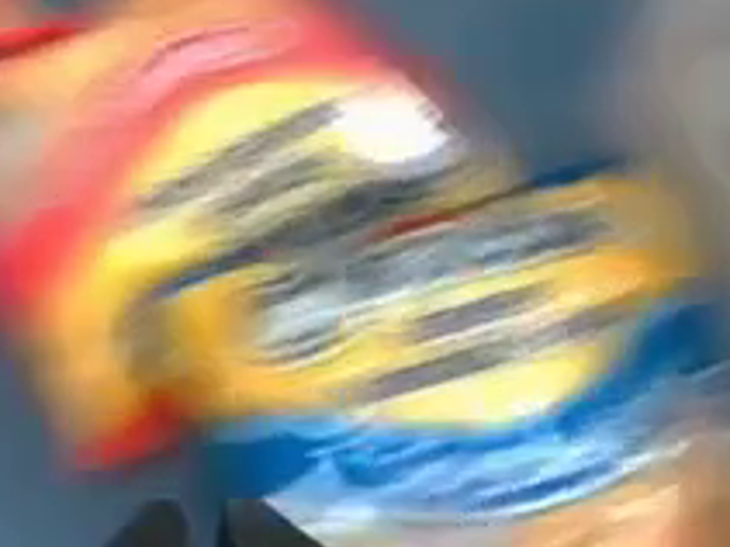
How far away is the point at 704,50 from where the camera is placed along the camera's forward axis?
26.2 cm

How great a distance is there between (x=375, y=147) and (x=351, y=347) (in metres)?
0.048

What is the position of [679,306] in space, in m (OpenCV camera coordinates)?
(0.068, 0.008, 0.274)

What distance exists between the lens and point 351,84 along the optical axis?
10.66 inches

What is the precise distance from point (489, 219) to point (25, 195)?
4.05 inches

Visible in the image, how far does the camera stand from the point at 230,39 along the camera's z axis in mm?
267

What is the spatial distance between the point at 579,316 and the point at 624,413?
0.023 metres

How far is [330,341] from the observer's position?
239 millimetres

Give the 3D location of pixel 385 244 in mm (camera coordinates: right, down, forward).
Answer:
(3, -6, 252)

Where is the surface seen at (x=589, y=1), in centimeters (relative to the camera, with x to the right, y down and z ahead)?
(6.1, -7.6, 35.0)

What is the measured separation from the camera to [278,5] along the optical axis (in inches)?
11.12

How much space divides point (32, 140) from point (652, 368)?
0.465 ft

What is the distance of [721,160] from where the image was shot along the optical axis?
270mm

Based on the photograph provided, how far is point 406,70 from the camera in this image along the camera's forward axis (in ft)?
1.059

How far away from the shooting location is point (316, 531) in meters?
0.222

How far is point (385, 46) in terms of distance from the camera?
32.6 centimetres
